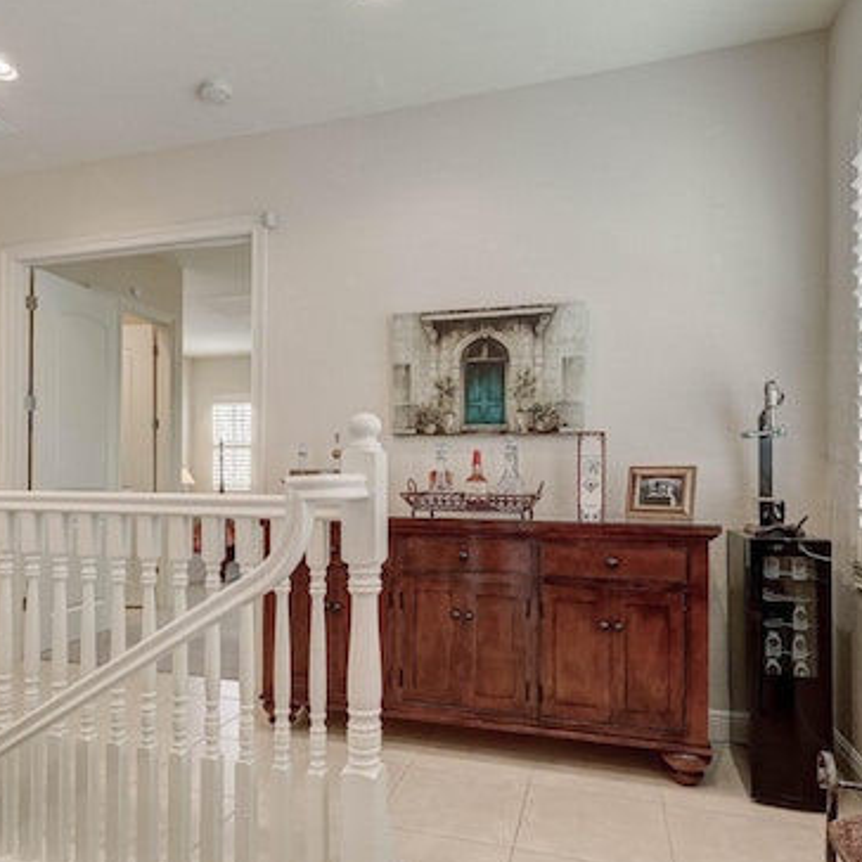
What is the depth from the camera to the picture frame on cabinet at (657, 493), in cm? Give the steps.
Edge pixels: (626, 493), (695, 493)
Real size parallel to the image plane ≈ 27.7 cm
Size in the image = 695 − 626 = 69 px
Focal length ≈ 670 px
Depth = focal length × real size ÷ size in the image = 670 × 27.7 ÷ 69 = 269.0 cm
